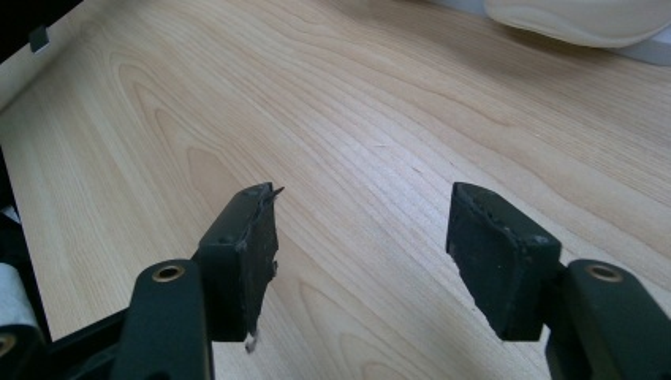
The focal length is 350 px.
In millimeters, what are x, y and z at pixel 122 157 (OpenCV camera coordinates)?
(-154, -23, 249)

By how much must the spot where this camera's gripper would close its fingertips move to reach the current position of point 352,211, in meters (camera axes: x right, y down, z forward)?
(0.000, 0.005, 0.063)

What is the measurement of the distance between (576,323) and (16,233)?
13.36 inches

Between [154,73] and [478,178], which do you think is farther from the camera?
[154,73]

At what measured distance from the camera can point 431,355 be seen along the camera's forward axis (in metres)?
0.137

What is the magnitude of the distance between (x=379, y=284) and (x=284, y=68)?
16.4 cm

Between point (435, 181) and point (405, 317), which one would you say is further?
point (435, 181)

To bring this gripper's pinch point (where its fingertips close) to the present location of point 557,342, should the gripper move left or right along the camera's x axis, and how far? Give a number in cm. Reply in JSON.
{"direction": "right", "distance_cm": 3.5}

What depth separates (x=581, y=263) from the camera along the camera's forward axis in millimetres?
68

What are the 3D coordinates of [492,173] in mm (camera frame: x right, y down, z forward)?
(75, -8, 164)

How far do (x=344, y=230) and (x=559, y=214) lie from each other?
3.77 inches

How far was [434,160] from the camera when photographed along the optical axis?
17.5cm

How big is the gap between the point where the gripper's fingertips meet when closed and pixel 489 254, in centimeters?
4.3

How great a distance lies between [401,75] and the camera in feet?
0.682

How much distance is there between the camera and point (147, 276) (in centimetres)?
6.6

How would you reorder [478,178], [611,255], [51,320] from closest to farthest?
[611,255] → [478,178] → [51,320]

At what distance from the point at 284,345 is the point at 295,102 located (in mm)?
144

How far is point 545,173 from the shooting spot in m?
0.156

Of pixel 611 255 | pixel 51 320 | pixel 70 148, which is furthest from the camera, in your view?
pixel 70 148

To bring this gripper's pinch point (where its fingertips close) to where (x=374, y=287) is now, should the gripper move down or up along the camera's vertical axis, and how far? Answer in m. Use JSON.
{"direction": "down", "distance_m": 0.038}

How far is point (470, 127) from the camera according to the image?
7.01 inches

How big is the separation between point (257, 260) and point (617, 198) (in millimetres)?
151

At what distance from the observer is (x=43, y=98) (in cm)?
32.0

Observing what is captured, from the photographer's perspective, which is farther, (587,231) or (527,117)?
(527,117)

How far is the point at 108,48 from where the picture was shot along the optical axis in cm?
32.9

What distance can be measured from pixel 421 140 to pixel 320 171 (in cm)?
5.7

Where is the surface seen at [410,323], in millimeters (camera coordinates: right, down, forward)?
(32, 56, 144)
